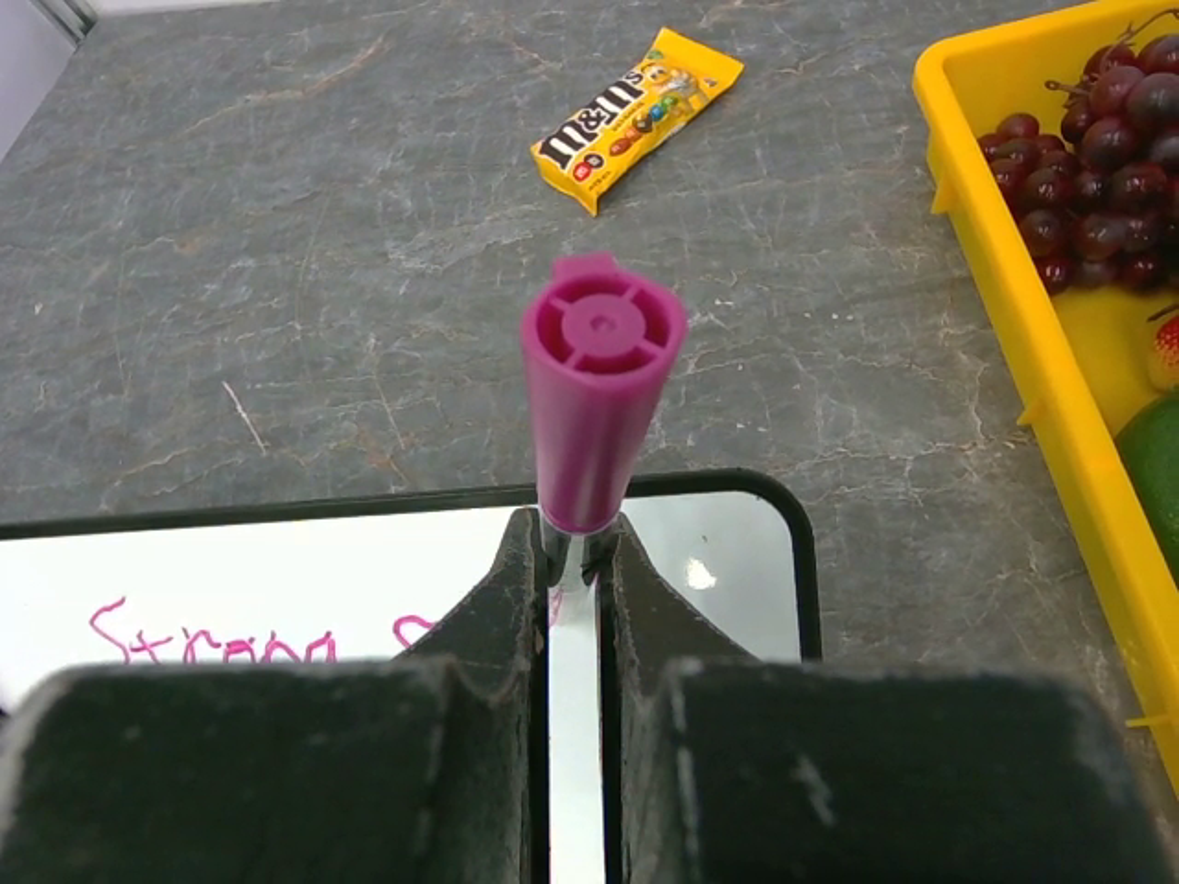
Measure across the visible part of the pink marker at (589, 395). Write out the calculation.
Actual size ~ 1.3 cm
Edge pixels: (526, 371), (651, 419)
Apparent size = sqrt((651 - 526)**2 + (419 - 371)**2) = 134 px
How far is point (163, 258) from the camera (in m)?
0.516
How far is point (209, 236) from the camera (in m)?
0.513
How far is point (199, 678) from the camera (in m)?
0.035
